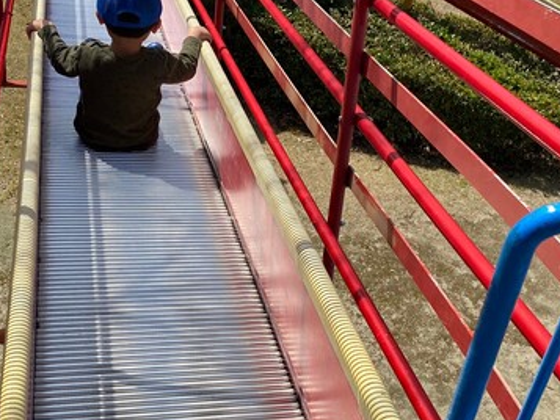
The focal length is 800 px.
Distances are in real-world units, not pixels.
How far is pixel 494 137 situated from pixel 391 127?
106 cm

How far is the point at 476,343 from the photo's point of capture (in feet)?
4.50

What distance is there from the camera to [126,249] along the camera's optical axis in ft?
11.3

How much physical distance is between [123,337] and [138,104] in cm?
144

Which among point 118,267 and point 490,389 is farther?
point 118,267

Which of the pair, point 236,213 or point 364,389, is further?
point 236,213

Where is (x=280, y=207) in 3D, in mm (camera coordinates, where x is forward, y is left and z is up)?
(3022, 0, 7)

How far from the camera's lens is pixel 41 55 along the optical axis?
14.3 feet

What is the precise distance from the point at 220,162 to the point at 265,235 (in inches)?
37.3

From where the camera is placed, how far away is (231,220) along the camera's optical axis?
3753mm

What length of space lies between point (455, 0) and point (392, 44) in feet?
19.9

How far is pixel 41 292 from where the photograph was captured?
3.10 m

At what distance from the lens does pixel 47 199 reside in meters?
3.69

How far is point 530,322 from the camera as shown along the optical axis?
211cm

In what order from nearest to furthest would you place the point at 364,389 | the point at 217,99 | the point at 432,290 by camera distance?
the point at 364,389
the point at 432,290
the point at 217,99

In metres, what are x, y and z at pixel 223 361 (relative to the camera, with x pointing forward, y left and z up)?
(2.93, 0.21, -0.56)

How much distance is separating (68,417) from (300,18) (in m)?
7.05

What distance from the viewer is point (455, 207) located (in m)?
7.20

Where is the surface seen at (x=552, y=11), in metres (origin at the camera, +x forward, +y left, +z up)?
(1.78, -0.60, 0.44)

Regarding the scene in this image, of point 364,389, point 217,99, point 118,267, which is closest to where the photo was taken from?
point 364,389

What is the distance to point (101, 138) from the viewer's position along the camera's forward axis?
4.06 m

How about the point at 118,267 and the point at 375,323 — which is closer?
the point at 375,323

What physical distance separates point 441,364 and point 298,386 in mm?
2719
